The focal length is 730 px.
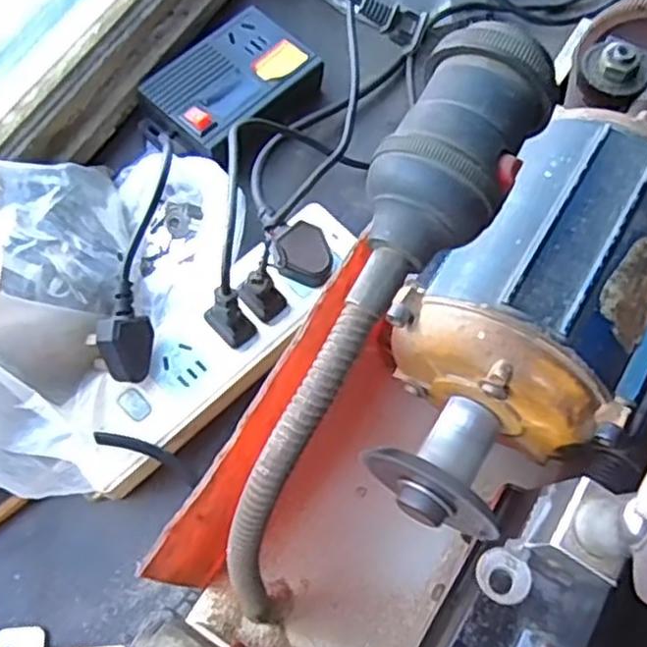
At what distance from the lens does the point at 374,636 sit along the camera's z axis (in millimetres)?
323

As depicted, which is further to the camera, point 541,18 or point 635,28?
point 541,18

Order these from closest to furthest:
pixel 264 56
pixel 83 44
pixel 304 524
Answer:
1. pixel 304 524
2. pixel 83 44
3. pixel 264 56

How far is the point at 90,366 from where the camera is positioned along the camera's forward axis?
38.0 centimetres

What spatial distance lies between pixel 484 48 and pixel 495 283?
89 millimetres

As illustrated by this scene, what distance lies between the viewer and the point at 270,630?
0.322m

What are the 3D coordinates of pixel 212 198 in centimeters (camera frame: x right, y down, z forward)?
(-6.5, -7.3, 42.7)

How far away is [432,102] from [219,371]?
218 millimetres

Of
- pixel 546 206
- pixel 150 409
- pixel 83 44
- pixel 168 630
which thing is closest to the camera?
pixel 168 630

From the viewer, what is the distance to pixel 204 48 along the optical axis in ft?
1.500

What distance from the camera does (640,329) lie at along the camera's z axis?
27.0 cm

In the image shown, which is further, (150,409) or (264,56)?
(264,56)

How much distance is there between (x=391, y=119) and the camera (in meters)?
0.482

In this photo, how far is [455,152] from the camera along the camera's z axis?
19.5cm

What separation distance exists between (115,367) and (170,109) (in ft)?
0.549

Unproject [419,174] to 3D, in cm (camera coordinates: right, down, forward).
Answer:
(2.6, -4.0, 19.6)

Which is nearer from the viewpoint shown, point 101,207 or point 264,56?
point 101,207

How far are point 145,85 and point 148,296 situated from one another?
0.439 feet

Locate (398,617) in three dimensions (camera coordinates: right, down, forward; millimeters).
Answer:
(33, 130, 327)

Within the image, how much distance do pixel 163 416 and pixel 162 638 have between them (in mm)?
144

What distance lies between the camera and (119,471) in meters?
0.365

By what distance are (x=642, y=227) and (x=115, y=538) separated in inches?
11.39

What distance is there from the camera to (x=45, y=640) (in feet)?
1.174
